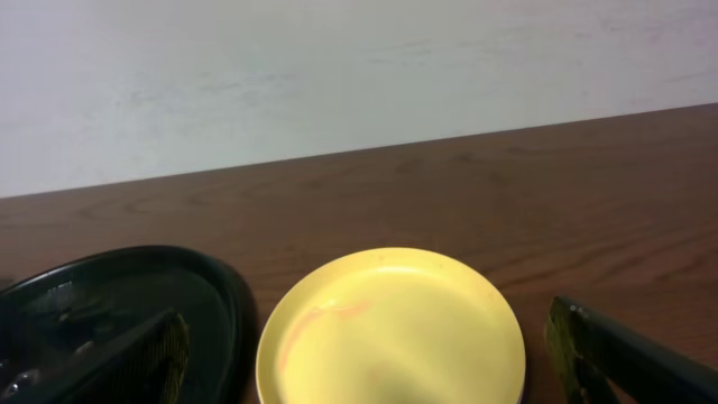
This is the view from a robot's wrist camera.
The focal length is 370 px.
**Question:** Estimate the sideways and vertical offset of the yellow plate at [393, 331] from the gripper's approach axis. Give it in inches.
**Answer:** Right by 1.1 inches / down by 5.7 inches.

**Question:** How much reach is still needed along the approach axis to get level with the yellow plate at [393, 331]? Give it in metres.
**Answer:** About 0.149 metres.

